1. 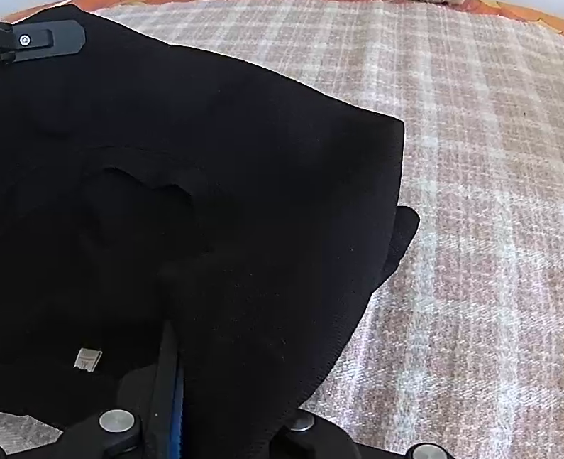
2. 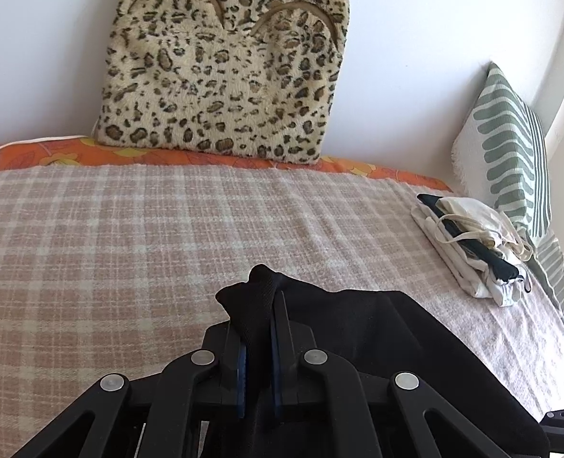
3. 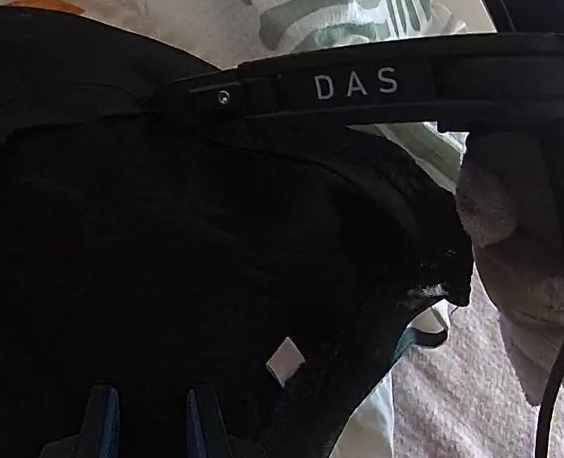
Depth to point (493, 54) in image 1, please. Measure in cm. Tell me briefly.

Somewhere near 32.9 cm.

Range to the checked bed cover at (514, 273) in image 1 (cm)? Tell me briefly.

Estimated at 19.3 cm.

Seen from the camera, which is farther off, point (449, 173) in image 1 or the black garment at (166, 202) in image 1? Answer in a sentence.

That's point (449, 173) in image 1.

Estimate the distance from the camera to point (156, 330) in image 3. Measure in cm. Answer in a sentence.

I'd say 11.5 cm.

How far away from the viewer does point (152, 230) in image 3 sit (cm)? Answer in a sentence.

The depth is 12.7 cm.

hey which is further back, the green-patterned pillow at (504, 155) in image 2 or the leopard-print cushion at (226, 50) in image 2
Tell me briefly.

The green-patterned pillow, I'd say.

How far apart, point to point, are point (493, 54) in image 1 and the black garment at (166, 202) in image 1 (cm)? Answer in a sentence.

I get 32.0 cm.

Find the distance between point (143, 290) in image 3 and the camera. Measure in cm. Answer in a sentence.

Its depth is about 11.8 cm.

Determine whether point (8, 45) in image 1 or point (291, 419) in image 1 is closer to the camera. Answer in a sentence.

The nearer one is point (291, 419) in image 1.

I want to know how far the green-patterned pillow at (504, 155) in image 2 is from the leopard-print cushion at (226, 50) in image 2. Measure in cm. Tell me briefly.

Somewhere around 75.7 cm.

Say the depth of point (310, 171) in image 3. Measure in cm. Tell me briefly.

Roughly 16.4 cm from the viewpoint.

